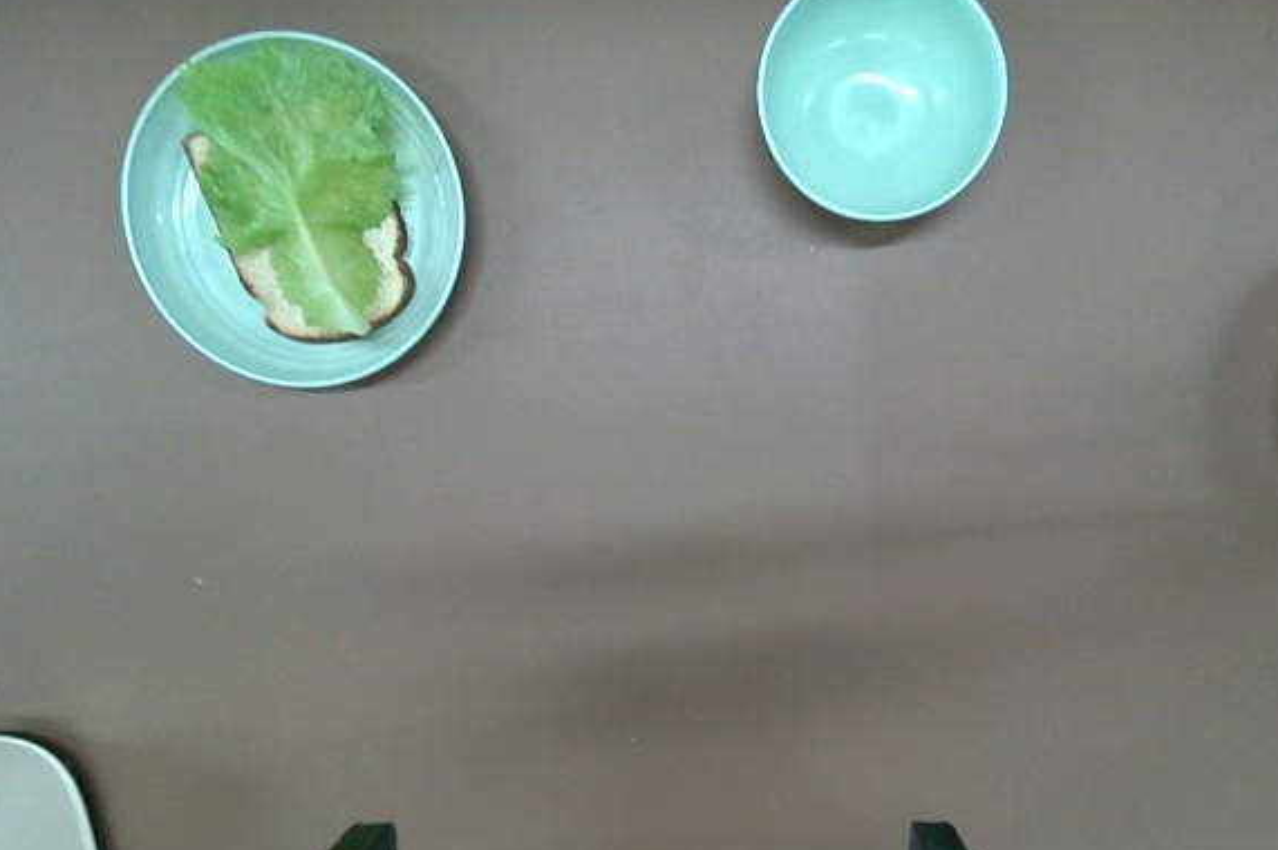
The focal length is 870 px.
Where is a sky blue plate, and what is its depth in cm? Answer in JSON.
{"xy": [189, 271], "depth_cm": 51.6}
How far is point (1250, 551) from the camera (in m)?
0.554
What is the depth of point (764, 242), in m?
0.526
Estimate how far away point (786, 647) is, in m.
0.564
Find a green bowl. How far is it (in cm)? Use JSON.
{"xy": [885, 63], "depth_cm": 49.8}
